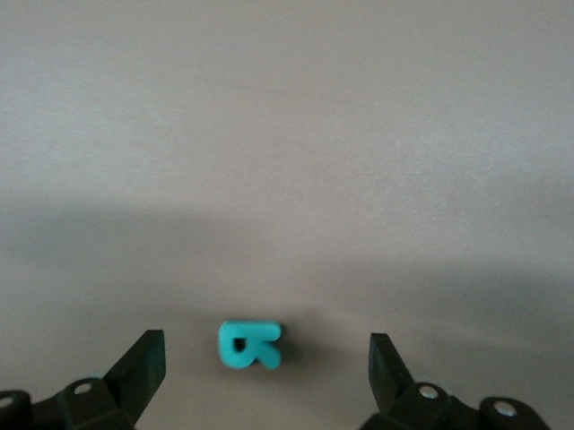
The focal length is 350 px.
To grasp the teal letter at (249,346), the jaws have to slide left.
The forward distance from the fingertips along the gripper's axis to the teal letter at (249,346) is 3 cm.
